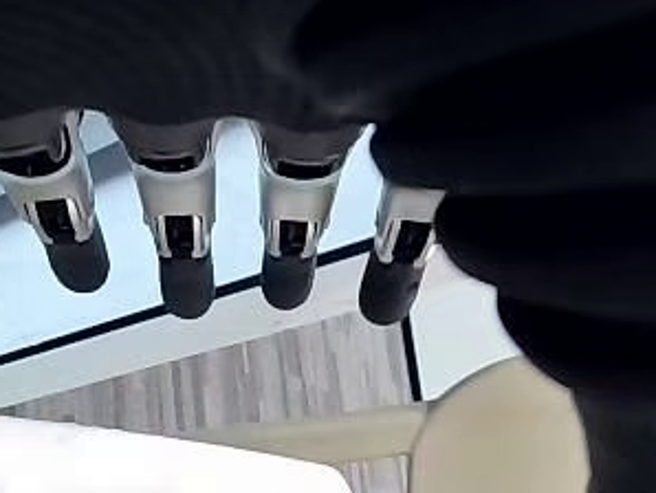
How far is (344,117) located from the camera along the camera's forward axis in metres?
0.07

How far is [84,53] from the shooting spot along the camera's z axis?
3.12 inches

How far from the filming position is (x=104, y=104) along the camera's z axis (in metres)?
0.09

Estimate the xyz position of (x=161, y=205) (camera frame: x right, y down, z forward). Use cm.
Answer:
(-3.7, -0.8, 15.1)

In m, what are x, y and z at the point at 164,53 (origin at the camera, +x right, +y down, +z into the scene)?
(-0.018, -0.021, 0.078)

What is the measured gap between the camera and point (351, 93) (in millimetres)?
65

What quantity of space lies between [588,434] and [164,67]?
0.204 ft

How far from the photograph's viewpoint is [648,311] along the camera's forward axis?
5.6 centimetres

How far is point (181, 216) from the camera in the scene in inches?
6.05

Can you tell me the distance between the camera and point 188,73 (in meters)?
0.08

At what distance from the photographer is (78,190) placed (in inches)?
5.54

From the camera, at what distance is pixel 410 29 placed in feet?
0.19

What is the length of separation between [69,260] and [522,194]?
131mm

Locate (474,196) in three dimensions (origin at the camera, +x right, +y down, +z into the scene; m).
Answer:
(0.014, -0.004, 0.067)

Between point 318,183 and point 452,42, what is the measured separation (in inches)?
4.62
